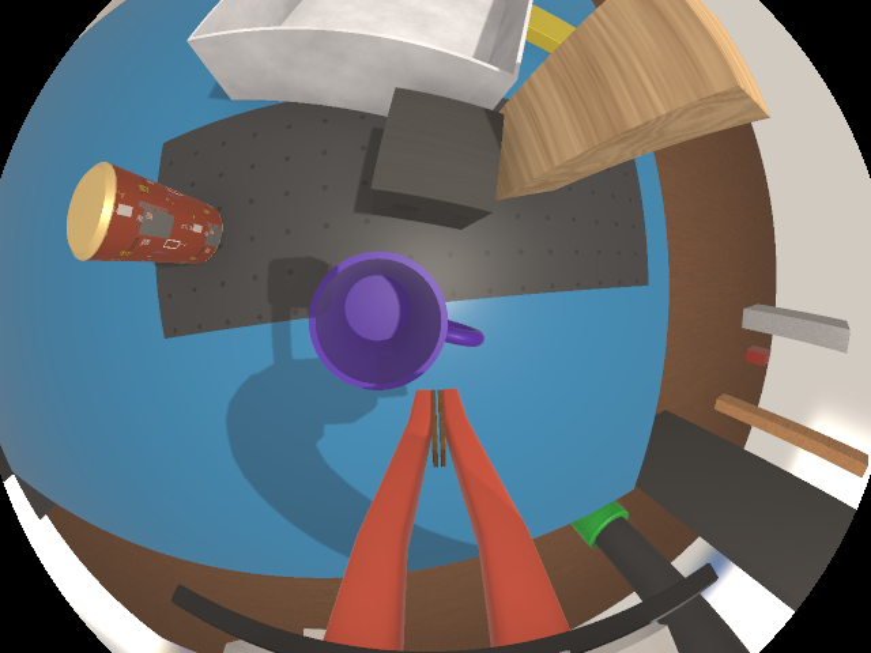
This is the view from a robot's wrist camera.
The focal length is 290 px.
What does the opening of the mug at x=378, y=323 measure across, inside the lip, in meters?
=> 0.067
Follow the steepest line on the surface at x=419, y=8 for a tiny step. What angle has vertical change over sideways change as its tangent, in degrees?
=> 0
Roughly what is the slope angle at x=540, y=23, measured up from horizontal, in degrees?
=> 1
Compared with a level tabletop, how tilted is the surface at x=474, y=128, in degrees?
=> 0
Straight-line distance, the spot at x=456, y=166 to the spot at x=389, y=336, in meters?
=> 0.139
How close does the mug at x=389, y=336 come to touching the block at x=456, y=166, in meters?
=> 0.038
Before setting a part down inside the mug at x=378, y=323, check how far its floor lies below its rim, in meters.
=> 0.081
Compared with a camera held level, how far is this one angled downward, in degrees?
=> 75
